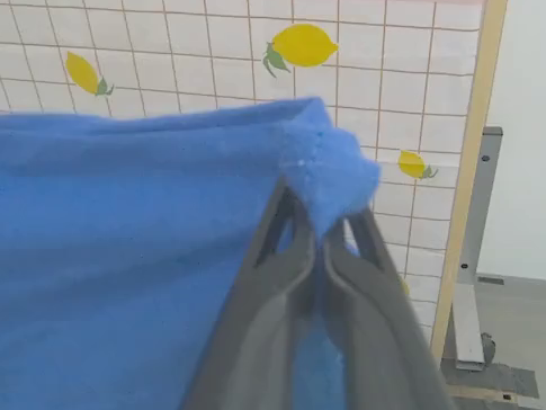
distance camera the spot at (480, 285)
The distance between the lens and the spot at (480, 285) is 99.5 cm.
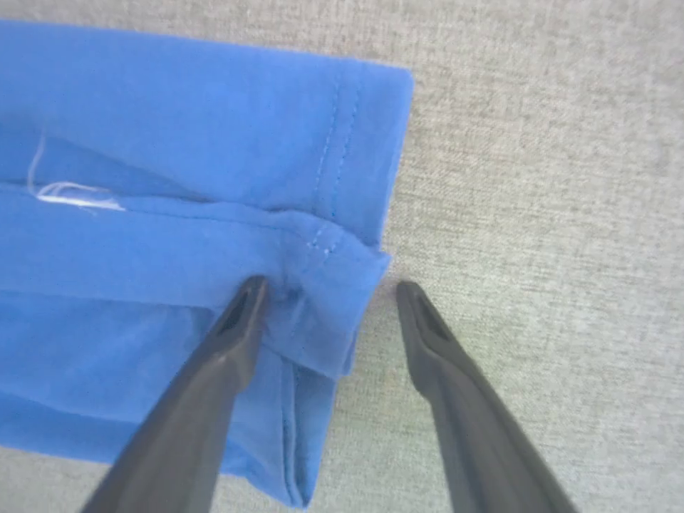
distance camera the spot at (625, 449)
The distance between the lens and the spot at (625, 449) is 11.4 cm.
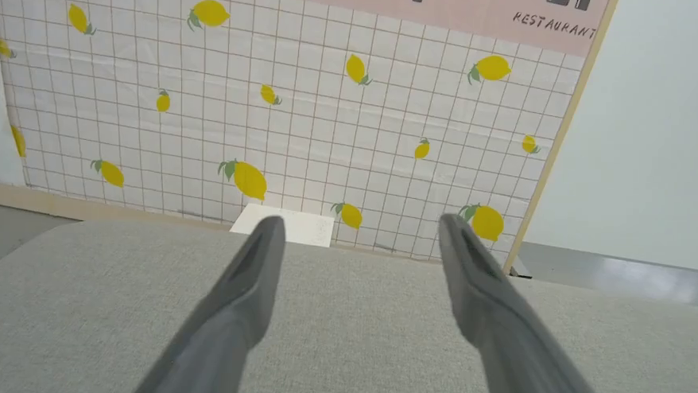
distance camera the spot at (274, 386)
The distance between the lens and the spot at (274, 386) is 26.9 cm.
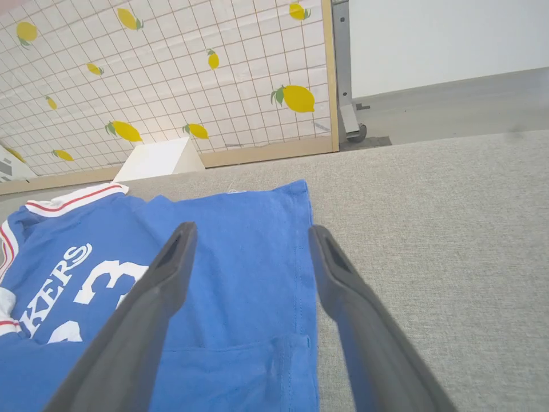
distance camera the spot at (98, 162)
The distance between the lens and the spot at (98, 162) is 105.3 cm.
